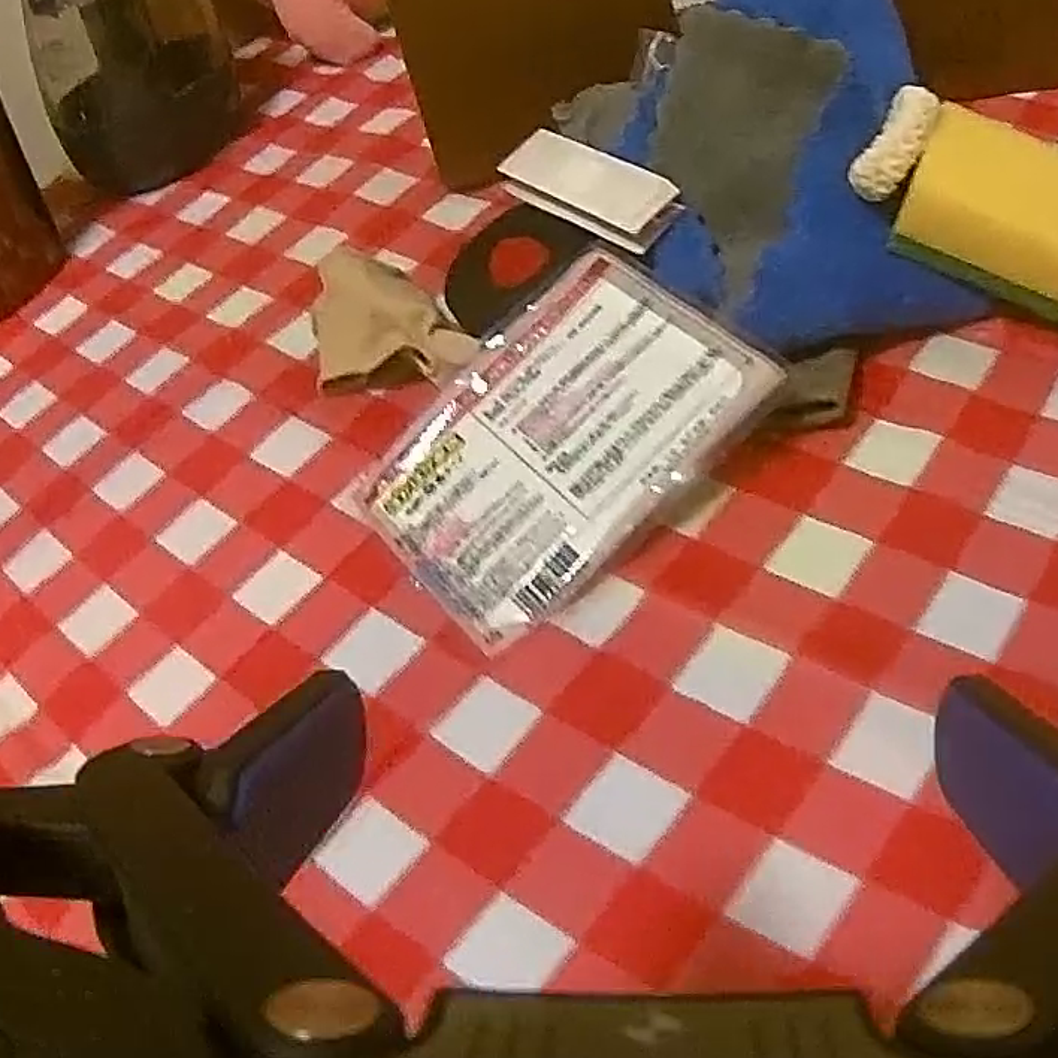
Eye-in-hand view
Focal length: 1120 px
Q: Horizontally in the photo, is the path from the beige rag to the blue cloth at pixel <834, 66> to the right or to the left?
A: Right.
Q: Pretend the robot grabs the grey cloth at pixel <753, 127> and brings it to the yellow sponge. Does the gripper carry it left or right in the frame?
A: Right.
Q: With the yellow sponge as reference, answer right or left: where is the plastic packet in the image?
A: Left.
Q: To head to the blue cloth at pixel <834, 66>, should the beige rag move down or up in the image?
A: Up.
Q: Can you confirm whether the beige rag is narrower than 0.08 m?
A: Yes.
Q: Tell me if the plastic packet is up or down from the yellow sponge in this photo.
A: Down.
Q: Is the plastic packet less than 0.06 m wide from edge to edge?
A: No.
